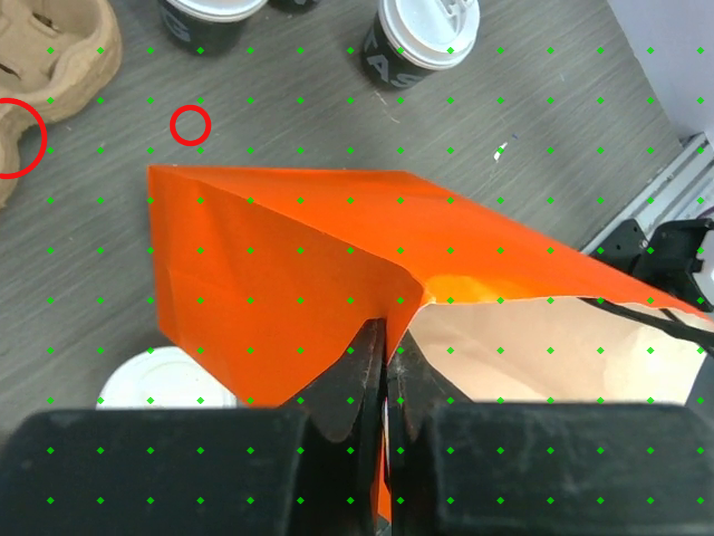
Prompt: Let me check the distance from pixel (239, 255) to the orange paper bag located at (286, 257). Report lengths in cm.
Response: 4.4 centimetres or so.

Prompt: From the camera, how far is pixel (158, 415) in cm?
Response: Roughly 3.5 centimetres from the viewpoint.

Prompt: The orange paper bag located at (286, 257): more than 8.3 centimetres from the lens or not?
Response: yep

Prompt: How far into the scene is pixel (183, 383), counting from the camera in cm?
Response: I'd estimate 36.1 centimetres.

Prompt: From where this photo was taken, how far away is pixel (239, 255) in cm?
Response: 22.6 centimetres or so.

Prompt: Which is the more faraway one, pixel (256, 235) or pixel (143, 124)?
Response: Pixel (143, 124) sits farther back.

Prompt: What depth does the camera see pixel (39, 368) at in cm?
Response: 36.5 centimetres from the camera.

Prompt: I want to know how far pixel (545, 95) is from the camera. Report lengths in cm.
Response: I'd say 56.1 centimetres.

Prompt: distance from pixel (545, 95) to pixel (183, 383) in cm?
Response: I'd say 49.9 centimetres.

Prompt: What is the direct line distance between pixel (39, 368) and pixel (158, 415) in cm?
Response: Estimated: 40.0 centimetres.

